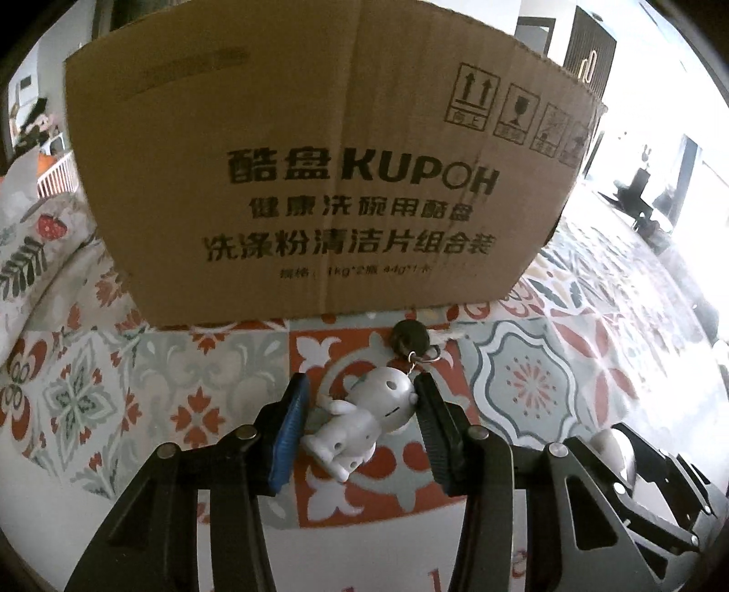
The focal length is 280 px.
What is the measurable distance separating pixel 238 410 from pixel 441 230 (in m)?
0.123

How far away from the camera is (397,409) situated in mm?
100

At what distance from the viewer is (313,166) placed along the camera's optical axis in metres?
0.083

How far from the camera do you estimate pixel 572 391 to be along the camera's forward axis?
142 mm

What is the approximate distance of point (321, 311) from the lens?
0.148m

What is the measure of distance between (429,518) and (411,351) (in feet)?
0.276

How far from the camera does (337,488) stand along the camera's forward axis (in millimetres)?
100

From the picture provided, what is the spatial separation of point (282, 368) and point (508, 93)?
15.4 cm

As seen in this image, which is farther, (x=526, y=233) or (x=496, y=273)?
(x=496, y=273)

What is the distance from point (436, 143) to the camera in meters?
0.083

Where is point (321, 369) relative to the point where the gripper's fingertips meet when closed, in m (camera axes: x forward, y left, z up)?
(0.005, 0.019, 0.005)

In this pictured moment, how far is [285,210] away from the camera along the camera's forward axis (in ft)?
0.311

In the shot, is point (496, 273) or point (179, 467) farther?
point (496, 273)

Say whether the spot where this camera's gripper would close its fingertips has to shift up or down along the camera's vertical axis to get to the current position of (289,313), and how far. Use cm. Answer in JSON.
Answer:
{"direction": "up", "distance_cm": 3.2}

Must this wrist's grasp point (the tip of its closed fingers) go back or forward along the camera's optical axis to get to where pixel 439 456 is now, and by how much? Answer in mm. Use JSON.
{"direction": "back", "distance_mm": 55}

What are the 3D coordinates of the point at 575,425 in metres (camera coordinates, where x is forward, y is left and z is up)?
(0.126, -0.135, -0.073)

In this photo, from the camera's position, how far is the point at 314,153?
0.079 metres

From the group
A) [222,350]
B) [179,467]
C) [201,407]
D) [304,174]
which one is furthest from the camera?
[222,350]

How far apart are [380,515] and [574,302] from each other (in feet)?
0.769

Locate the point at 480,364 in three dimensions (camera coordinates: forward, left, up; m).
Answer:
(0.149, -0.068, -0.031)

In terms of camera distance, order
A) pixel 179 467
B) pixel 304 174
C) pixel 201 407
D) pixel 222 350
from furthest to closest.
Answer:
pixel 222 350 > pixel 201 407 > pixel 304 174 > pixel 179 467

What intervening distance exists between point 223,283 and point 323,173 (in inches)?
2.65

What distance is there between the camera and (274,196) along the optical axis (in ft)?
0.292

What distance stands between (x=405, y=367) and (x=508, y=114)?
4.98 inches

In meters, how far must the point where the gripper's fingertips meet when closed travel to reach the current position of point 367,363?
0.013

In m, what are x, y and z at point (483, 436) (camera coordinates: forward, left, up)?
(0.073, -0.037, -0.038)

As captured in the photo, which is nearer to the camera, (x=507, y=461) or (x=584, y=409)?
(x=507, y=461)
